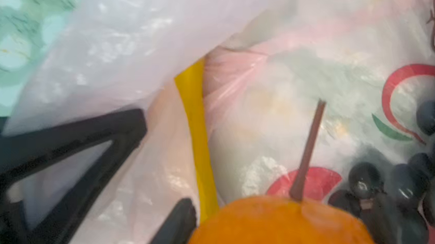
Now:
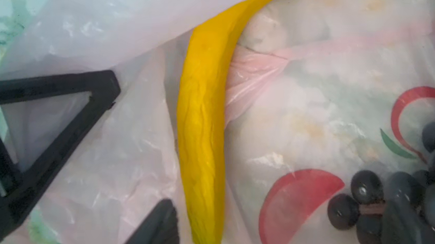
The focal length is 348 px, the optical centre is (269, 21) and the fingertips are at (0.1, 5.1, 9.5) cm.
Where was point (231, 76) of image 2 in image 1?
[207, 81]
